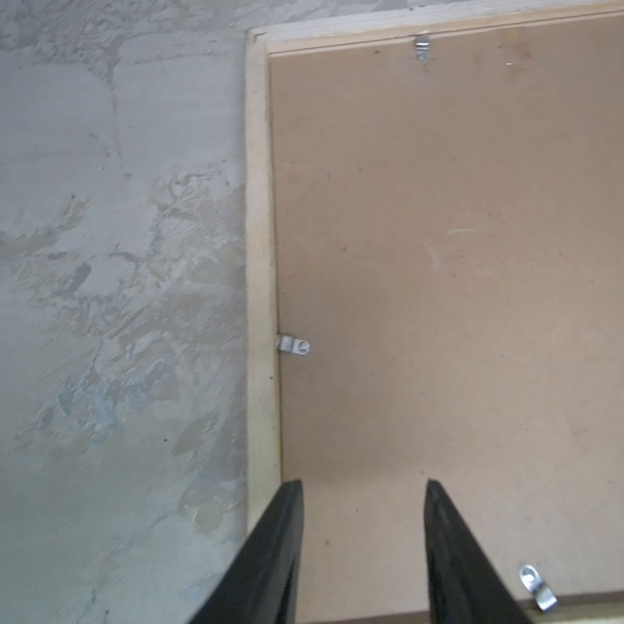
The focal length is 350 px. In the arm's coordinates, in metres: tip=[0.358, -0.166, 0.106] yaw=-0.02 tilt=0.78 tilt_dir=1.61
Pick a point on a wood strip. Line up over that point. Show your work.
Wood strip: pixel (262, 313)
Spot straight below the gripper: (367, 465)
Gap right in the picture ≈ -0.060 m
Gap up in the picture ≈ 0.077 m
Picture right, in the arm's axes = (cos(yaw), sin(yaw)) = (cos(-0.02), sin(-0.02)) = (1.000, -0.020)
Picture up, in the arm's axes = (-sin(yaw), cos(yaw)) = (0.020, 1.000)
Move = gap right × picture right + gap up × picture up = -0.060 × (1.000, -0.020) + 0.077 × (0.020, 1.000) = (-0.058, 0.078) m
Goal = tip + move = (0.358, -0.166) + (-0.058, 0.078) = (0.300, -0.088) m
Length of the move = √((-0.058)² + 0.078²) = 0.097 m
Lined up before moving (within 0.02 m)? 0.097 ≥ 0.02, so no
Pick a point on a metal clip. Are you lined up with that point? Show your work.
Metal clip: pixel (533, 581)
Spot straight below the gripper: (367, 465)
Gap right in the picture ≈ 0.078 m
Gap up in the picture ≈ -0.046 m
Picture right, in the arm's axes = (cos(yaw), sin(yaw)) = (cos(-0.02), sin(-0.02)) = (1.000, -0.020)
Picture up, in the arm's axes = (-sin(yaw), cos(yaw)) = (0.020, 1.000)
Move = gap right × picture right + gap up × picture up = 0.078 × (1.000, -0.020) + (-0.046) × (0.020, 1.000) = (0.077, -0.048) m
Goal = tip + move = (0.358, -0.166) + (0.077, -0.048) = (0.435, -0.214) m
Length of the move = √(0.077² + (-0.048)²) = 0.091 m
Lined up (within 0.02 m)? 0.091 ≥ 0.02, so no
